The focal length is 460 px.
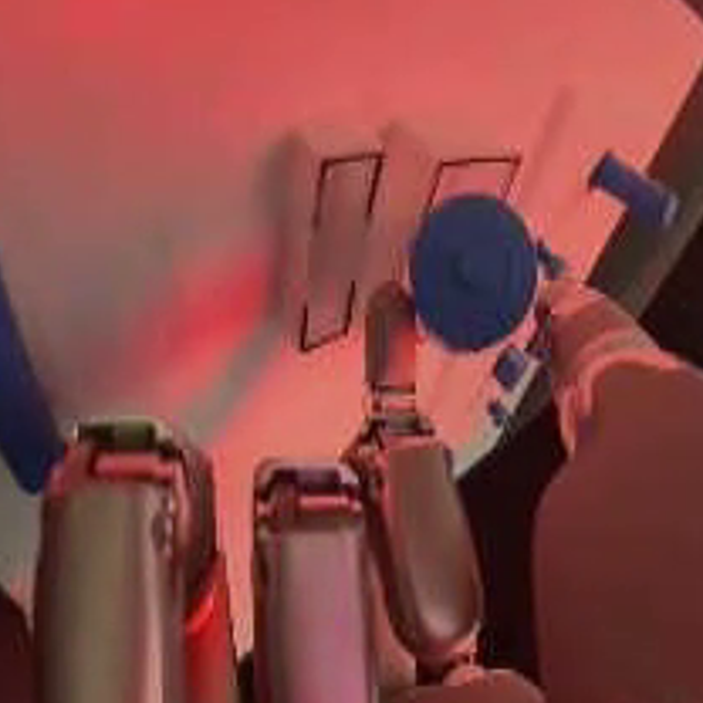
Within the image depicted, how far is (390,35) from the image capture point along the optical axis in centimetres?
11.2

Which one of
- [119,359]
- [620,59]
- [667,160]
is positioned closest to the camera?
[119,359]

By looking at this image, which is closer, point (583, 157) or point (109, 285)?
point (109, 285)

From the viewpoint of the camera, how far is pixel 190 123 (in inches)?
3.83

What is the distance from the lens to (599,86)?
176mm

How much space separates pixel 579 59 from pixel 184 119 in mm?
151

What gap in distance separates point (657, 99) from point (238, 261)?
0.25 metres

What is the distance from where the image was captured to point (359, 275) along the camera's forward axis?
0.14m

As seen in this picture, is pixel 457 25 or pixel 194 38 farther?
pixel 457 25

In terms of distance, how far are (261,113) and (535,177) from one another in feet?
0.44

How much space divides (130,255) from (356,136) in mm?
62

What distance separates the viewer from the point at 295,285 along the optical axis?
0.14m

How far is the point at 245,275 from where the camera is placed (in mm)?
133

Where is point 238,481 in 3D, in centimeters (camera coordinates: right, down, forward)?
(-4.9, 4.2, 18.8)

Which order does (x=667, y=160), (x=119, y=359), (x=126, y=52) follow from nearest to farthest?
(x=126, y=52) → (x=119, y=359) → (x=667, y=160)

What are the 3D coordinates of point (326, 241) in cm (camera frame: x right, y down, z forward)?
(-0.7, -2.4, 12.7)

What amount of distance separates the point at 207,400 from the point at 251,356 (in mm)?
19

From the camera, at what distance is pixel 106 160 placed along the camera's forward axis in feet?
0.30

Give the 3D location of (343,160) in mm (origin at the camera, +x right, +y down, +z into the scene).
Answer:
(-3, -38, 113)

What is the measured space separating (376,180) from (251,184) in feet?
0.11

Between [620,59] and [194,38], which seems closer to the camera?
[194,38]

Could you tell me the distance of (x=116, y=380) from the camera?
0.12 meters

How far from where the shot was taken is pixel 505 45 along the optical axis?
0.439 feet
